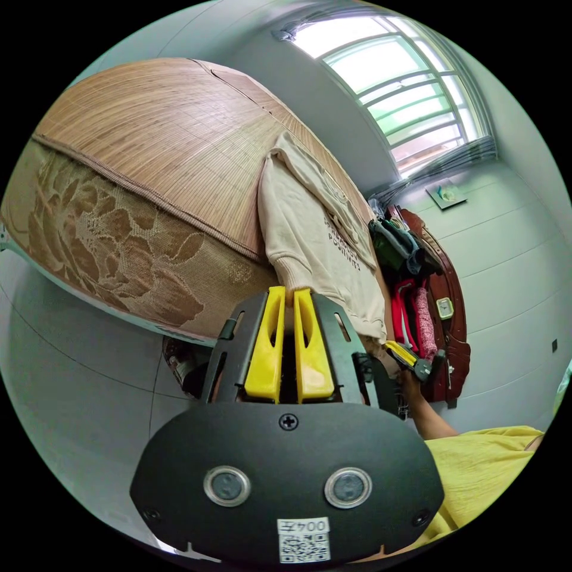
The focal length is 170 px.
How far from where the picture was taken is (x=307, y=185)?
0.431m

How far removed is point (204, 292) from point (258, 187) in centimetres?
22.0

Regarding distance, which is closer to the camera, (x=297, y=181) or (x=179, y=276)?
(x=179, y=276)

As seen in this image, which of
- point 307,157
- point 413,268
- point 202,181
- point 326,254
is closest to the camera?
point 202,181

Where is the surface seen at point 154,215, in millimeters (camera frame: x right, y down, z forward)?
(-149, -85, 140)

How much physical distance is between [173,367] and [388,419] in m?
0.668

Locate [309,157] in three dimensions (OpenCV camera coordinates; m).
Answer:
(0.091, -0.563, 0.574)

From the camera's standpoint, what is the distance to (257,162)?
1.012ft

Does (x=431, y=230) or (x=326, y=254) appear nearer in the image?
(x=326, y=254)

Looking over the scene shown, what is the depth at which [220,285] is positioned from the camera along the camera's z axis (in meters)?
0.203

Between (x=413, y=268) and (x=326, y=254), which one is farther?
(x=413, y=268)

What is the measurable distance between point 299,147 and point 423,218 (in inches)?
88.12

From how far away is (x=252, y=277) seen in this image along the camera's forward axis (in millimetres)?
226

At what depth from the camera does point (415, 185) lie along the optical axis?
1.826 m

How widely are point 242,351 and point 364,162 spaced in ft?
9.007

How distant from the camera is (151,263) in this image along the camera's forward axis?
153mm

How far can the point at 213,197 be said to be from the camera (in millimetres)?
198

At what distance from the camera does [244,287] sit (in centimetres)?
22.0

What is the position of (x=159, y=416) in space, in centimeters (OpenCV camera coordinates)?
(-48.0, 46.5, 40.8)

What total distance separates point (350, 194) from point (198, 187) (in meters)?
1.167

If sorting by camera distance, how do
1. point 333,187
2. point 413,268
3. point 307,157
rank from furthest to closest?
point 413,268
point 333,187
point 307,157

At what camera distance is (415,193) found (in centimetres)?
190.7

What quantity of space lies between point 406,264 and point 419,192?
196.6cm
